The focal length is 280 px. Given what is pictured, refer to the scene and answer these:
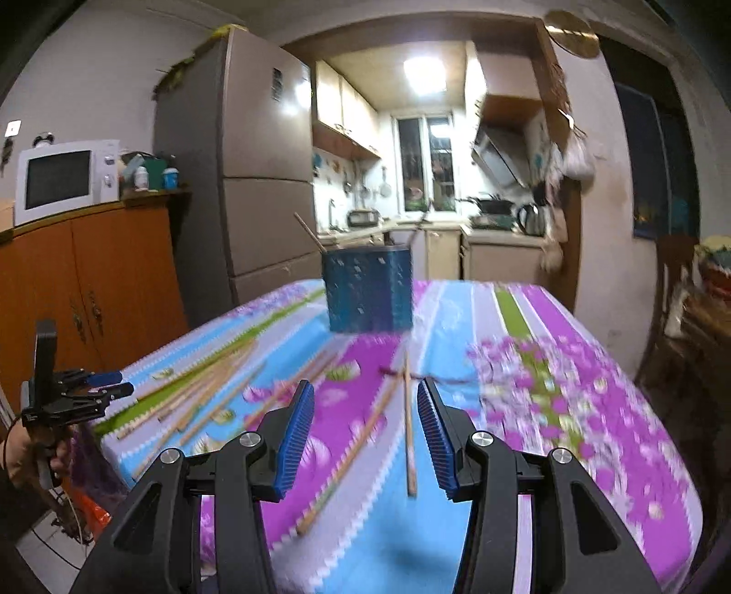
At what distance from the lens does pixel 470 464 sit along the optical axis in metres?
0.07

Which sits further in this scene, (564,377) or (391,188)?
(391,188)

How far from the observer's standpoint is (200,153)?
794 mm

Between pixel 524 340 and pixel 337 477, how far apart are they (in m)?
0.34

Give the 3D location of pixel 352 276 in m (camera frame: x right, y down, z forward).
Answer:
(-0.019, -0.055, 0.441)

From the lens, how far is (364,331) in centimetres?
46.9

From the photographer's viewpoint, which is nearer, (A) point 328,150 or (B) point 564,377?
(B) point 564,377

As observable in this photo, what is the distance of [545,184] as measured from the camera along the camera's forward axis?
1.12 m

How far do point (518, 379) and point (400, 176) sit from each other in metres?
3.50

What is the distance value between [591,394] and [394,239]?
9.778 feet

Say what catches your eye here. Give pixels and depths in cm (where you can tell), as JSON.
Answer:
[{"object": "orange cabinet", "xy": [91, 273]}, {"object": "chopstick", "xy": [409, 424], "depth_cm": 24.6}, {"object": "holder", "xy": [368, 289], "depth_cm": 44.2}, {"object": "tall fridge", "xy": [256, 182], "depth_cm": 91.1}, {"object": "microwave", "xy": [64, 181]}, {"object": "cluttered side table", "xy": [703, 293]}]

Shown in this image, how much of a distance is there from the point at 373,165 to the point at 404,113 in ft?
2.73

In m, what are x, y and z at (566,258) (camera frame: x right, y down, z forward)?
(1.031, -0.270, 1.152)

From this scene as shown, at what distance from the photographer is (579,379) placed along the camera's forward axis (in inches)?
10.40

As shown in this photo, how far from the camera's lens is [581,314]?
113.3 centimetres

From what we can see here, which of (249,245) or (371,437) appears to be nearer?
(371,437)

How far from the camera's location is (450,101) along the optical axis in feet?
8.26

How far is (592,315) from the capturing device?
3.663 feet
